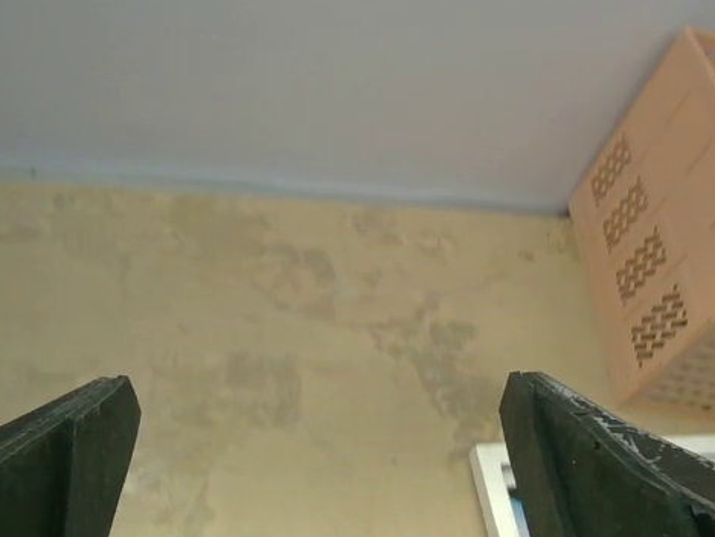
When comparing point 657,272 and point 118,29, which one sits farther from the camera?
point 657,272

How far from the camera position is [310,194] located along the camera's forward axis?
80.0 centimetres

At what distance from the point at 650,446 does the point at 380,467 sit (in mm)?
524

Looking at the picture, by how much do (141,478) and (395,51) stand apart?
0.482m

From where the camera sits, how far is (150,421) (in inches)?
22.61

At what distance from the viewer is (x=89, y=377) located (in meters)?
0.585

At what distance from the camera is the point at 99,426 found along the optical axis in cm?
12.6

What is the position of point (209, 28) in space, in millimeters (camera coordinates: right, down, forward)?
(-145, -234, 641)

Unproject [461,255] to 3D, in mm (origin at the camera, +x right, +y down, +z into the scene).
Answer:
(125, -16, 796)

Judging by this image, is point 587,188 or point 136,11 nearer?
point 136,11

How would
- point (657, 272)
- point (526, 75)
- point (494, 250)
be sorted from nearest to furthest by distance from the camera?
point (657, 272)
point (526, 75)
point (494, 250)

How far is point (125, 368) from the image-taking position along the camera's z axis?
1.966ft

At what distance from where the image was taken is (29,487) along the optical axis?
3.87 inches

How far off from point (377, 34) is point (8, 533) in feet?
2.122

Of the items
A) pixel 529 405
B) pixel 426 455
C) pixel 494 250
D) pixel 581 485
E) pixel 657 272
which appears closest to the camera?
pixel 581 485

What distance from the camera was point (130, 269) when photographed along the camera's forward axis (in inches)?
26.36

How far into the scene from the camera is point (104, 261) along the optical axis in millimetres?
667

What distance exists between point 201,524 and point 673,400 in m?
0.495

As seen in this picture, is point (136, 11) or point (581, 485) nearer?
point (581, 485)

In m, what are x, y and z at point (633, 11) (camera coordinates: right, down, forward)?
(0.292, -0.272, 0.694)

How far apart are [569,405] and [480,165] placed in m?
0.741

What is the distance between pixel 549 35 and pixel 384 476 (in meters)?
0.485

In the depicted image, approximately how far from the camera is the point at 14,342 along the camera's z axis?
58.9 cm
